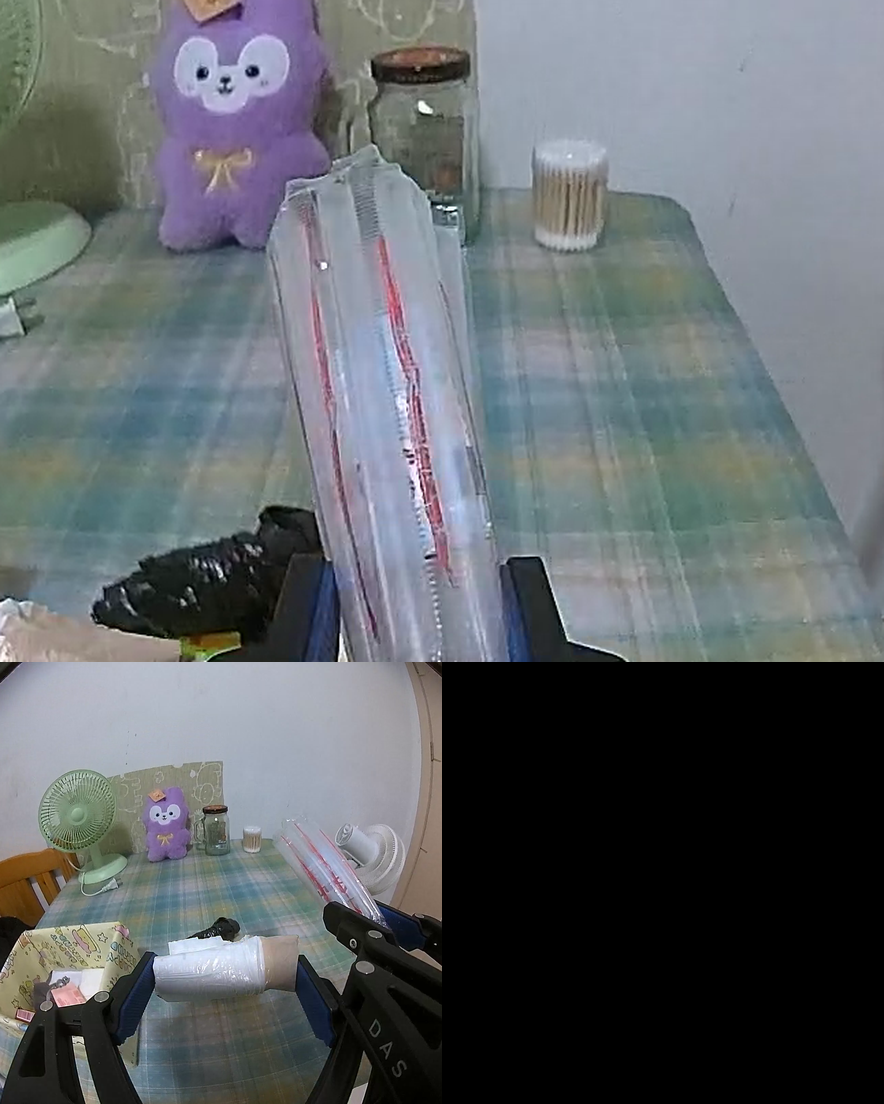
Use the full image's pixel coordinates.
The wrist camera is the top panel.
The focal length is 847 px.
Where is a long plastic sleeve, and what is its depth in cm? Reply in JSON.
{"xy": [401, 444], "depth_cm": 11.7}
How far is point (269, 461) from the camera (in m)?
0.419
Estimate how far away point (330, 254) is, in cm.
13.7
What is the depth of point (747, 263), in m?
0.737
